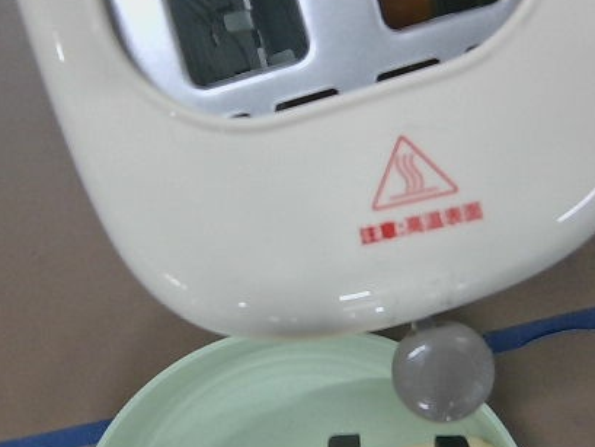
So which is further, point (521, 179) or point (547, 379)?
Point (547, 379)
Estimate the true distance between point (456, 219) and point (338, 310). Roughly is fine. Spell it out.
Three centimetres
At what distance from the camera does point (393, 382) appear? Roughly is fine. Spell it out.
Sixteen centimetres
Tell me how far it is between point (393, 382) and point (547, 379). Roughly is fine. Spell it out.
Sixteen centimetres
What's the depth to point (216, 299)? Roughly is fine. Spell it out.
Fourteen centimetres
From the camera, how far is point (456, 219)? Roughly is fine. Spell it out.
Fourteen centimetres
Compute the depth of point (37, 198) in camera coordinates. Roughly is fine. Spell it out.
Thirty-one centimetres
